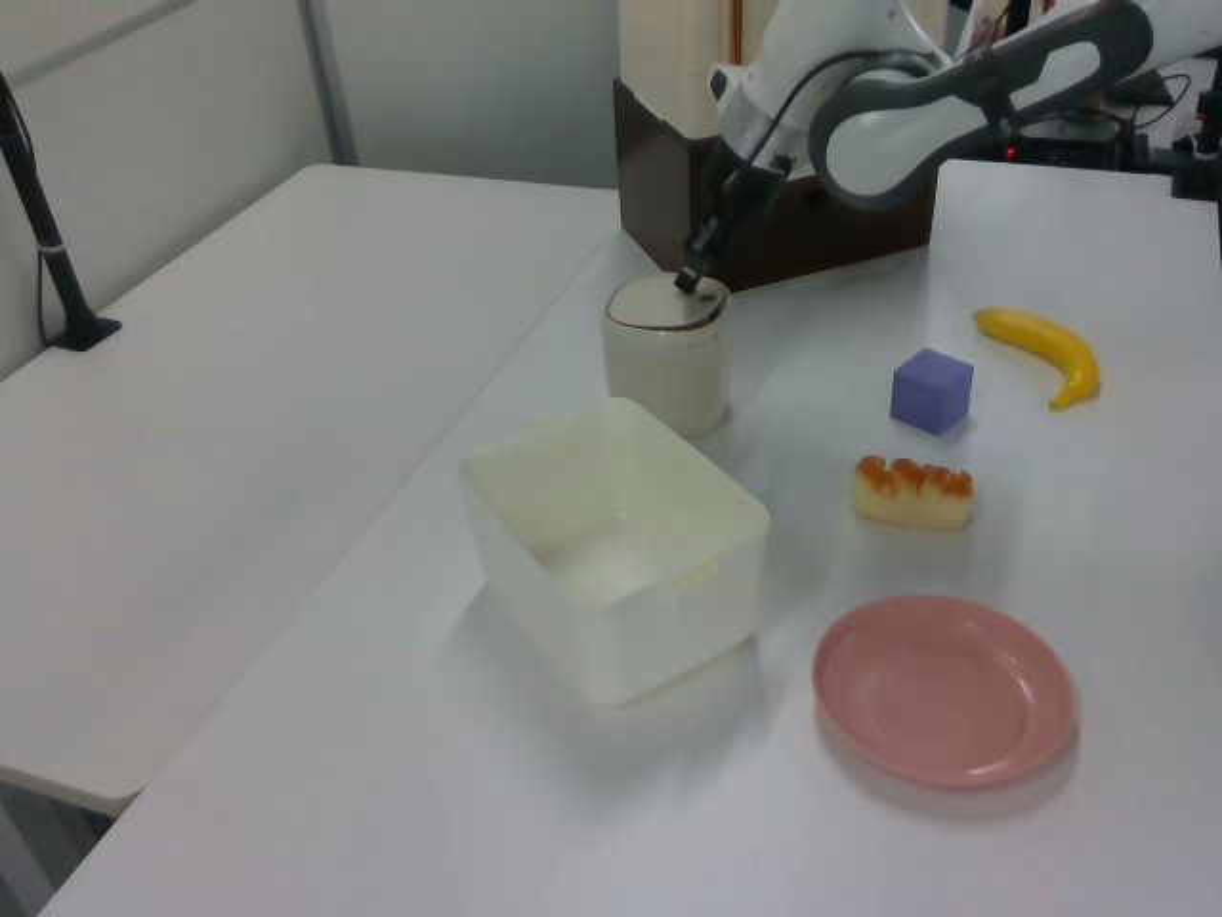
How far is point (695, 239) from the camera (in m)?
1.11
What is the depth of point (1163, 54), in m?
0.84
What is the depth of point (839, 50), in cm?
96.4
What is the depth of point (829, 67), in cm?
97.5
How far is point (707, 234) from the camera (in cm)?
110.9
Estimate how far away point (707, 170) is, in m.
1.10
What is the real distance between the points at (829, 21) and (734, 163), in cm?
16.0
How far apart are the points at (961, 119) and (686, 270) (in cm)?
36.3
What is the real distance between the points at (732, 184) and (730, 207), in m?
0.02
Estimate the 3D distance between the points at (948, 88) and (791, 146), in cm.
18.4
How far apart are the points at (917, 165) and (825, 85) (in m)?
0.13
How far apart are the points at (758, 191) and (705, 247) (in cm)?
7.2
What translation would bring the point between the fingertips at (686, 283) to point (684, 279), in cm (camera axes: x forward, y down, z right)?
-1.7, -0.1, -0.3
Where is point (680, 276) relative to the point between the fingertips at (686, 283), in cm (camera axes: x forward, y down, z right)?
-2.0, -0.5, -0.7
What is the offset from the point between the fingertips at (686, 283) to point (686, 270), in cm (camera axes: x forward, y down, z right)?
-2.7, -1.0, -0.2
